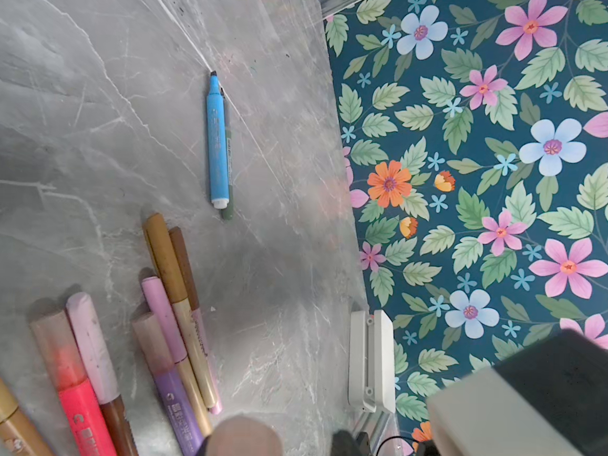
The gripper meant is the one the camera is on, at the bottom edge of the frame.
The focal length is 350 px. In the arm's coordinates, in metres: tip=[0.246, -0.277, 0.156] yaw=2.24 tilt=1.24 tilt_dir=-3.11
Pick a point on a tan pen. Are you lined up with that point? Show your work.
Tan pen: at (155, 231)
Where the gripper would land if lowered vertically: (277, 455)
Gap right in the picture ≈ 0.052 m (measured in the arm's xy plane; from this camera angle, the point appears left of the landing spot)
Gap up in the picture ≈ 0.116 m
Picture right, in the arm's axes = (cos(yaw), sin(yaw)) = (cos(2.24), sin(2.24)) = (-0.620, 0.784)
Picture up, in the arm's axes = (-sin(yaw), cos(yaw)) = (-0.784, -0.620)
Move = gap right × picture right + gap up × picture up = 0.052 × (-0.620, 0.784) + 0.116 × (-0.784, -0.620) = (-0.123, -0.031) m
Target = tip + move = (0.246, -0.277) + (-0.123, -0.031) = (0.123, -0.308) m
Length of the move = √((-0.123)² + (-0.031)²) = 0.127 m
Lined up (within 0.02 m)? 0.127 ≥ 0.02, so no
